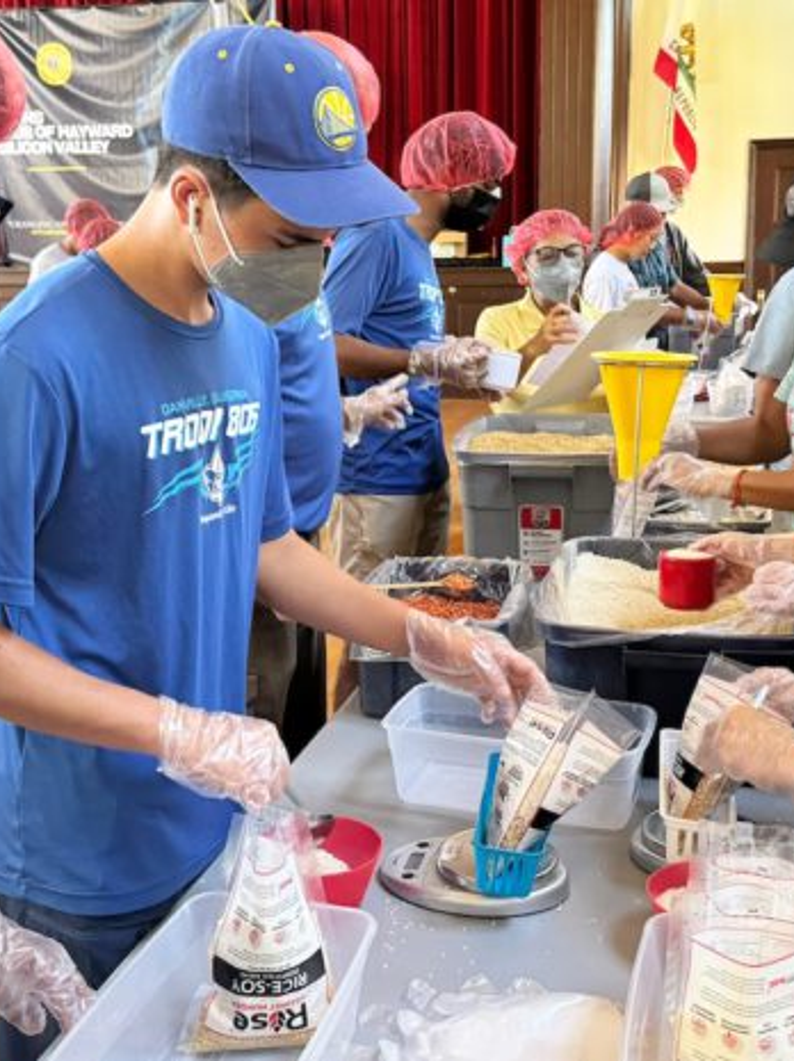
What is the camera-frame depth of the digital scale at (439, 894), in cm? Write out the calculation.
Opposite edges: (383, 860), (570, 891)
Actual size across the view ~ 18.5 cm
Apparent size = sqrt((570 - 383)**2 + (891 - 860)**2) = 190 px
Focal length ~ 1230 px
Depth = focal length * actual size / apparent size = 1230 * 18.5 / 190 = 119.8 cm
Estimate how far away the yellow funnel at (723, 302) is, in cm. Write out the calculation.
Opposite edges: (725, 273), (725, 325)
Actual size across the view ~ 24.7 cm
Apparent size = 325 - 273 = 52 px
Depth = focal length * actual size / apparent size = 1230 * 24.7 / 52 = 584.2 cm
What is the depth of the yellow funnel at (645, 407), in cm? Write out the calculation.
Opposite edges: (638, 349), (638, 480)
Actual size across the view ~ 23.2 cm
Apparent size = 480 - 349 = 131 px
Depth = focal length * actual size / apparent size = 1230 * 23.2 / 131 = 217.8 cm
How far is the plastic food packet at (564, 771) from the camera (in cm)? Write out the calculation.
Opposite edges: (486, 841), (620, 711)
Actual size across the view ~ 17.3 cm
Apparent size = sqrt((620 - 486)**2 + (841 - 711)**2) = 187 px
Depth = focal length * actual size / apparent size = 1230 * 17.3 / 187 = 113.8 cm
